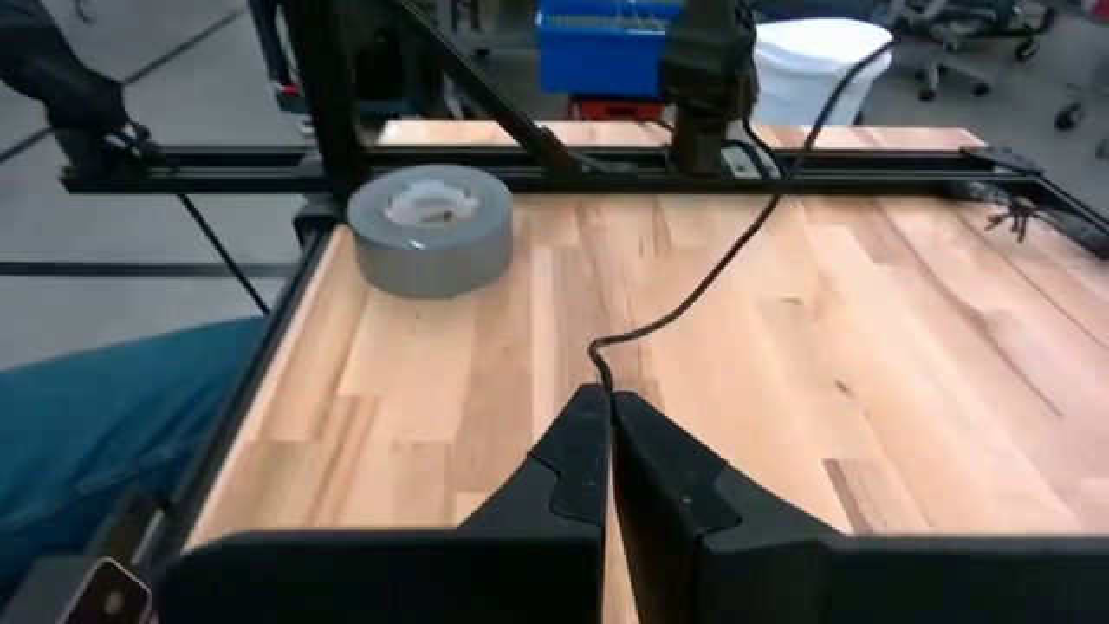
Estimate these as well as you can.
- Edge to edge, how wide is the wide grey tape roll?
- 0.123 metres.
